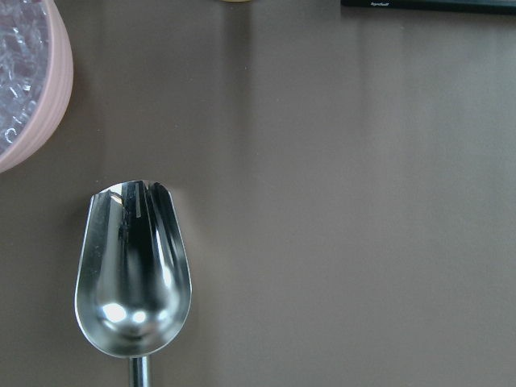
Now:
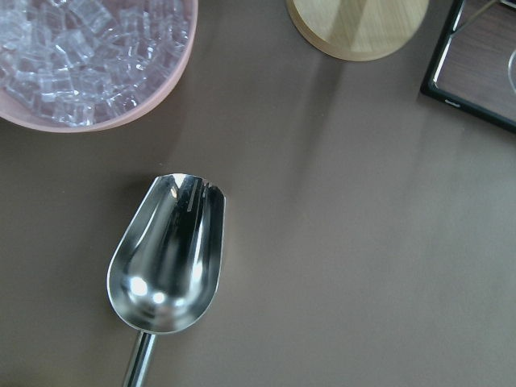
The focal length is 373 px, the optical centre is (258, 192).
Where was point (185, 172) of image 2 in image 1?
[123, 180]
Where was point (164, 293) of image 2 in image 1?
[143, 311]
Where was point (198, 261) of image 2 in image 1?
[165, 265]
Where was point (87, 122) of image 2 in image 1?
out of view
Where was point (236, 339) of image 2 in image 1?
[238, 330]
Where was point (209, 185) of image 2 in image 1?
[151, 185]
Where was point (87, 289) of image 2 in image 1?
[70, 331]
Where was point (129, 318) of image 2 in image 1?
[112, 348]
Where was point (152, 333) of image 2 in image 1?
[142, 355]
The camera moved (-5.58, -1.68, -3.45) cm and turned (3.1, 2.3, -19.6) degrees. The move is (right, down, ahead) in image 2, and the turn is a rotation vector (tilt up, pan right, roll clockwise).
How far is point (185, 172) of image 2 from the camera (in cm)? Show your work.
Match in image 1: (123, 180)
Lens distortion: small
Corrected for the turn = (123, 180) rotated by (-3.1, -2.3, 19.6) degrees = (115, 152)
Parallax in x = 115 - 185 = -70 px
Pixels from centre = 115 - 258 = -143 px
Depth = (focal length * move right - pixels from centre * move ahead) / parallax = (373 * (-5.58) - (-143) * (-3.45)) / (-70) = (-2081.34 - 493.35) / (-70) = -2574.69 / (-70) = 36.8 cm
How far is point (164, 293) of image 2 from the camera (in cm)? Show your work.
Match in image 1: (143, 311)
Lens distortion: small
Corrected for the turn = (143, 311) rotated by (-3.1, -2.3, 19.6) degrees = (87, 285)
Parallax in x = 87 - 164 = -77 px
Pixels from centre = 87 - 258 = -171 px
Depth = (focal length * move right - pixels from centre * move ahead) / parallax = (373 * (-5.58) - (-171) * (-3.45)) / (-77) = (-2081.34 - 589.95) / (-77) = -2671.29 / (-77) = 34.7 cm
